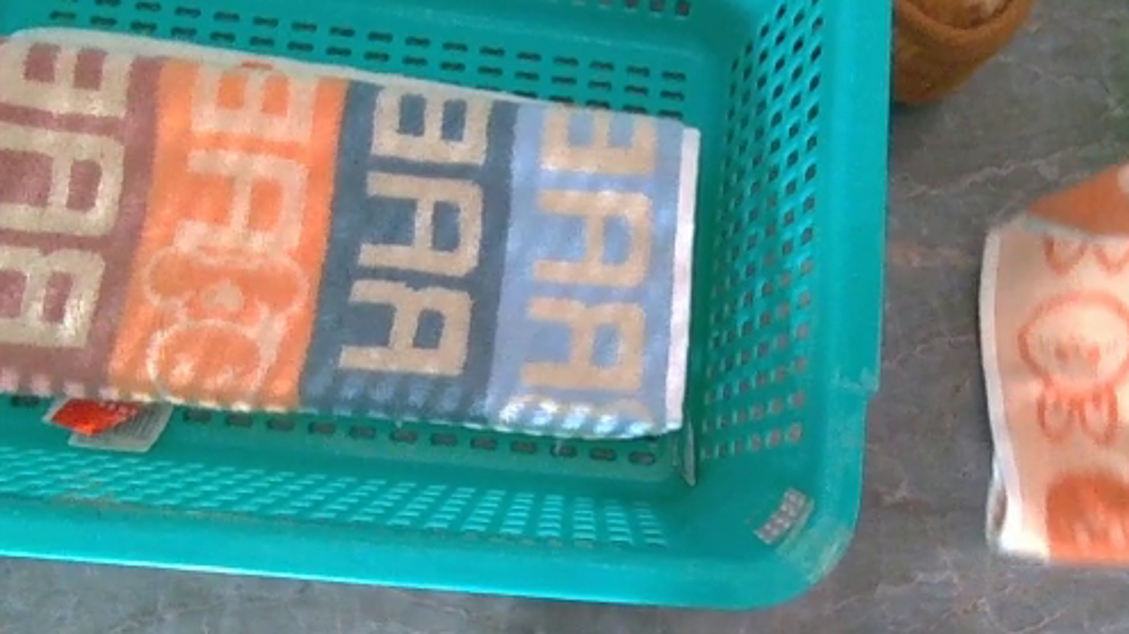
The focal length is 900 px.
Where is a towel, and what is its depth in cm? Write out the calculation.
Position in the image: (190, 229)
Edges: (303, 410), (328, 71)
Size in pixels = sqrt((328 - 303)^2 + (410 - 71)^2) = 340 px
Physical size ≈ 12.3 cm
Depth = focal length * physical size / size in pixels = 900 * 12.3 / 340 = 32.6 cm
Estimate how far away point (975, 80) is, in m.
0.40
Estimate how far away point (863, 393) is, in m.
0.26
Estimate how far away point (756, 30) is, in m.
0.35
